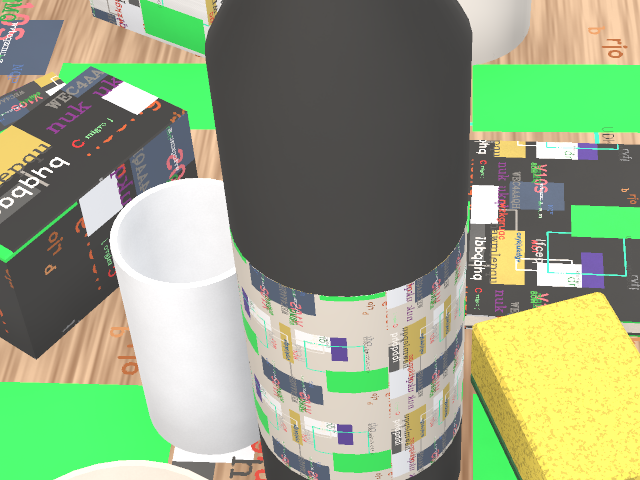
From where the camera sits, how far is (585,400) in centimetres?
57.9

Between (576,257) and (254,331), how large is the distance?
224 mm

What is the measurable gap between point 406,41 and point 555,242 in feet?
0.959

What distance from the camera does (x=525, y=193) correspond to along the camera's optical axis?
713 mm

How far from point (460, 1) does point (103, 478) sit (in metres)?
0.351

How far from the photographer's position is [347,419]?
522 mm

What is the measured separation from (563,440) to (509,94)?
27.9 centimetres

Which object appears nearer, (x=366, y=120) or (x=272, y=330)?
(x=366, y=120)

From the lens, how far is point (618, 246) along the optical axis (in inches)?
26.87

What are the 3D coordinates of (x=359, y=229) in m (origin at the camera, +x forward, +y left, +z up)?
(0.450, -0.013, 0.003)

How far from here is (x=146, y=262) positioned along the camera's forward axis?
60.2 cm

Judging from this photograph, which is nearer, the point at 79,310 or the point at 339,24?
the point at 339,24

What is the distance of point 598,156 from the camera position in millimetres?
731

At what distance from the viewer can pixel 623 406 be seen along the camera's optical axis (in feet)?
1.888

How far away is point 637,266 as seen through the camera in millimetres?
672

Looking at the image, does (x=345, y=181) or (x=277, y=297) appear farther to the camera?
(x=277, y=297)

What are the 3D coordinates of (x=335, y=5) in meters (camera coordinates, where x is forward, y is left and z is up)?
(0.407, -0.005, 0.070)

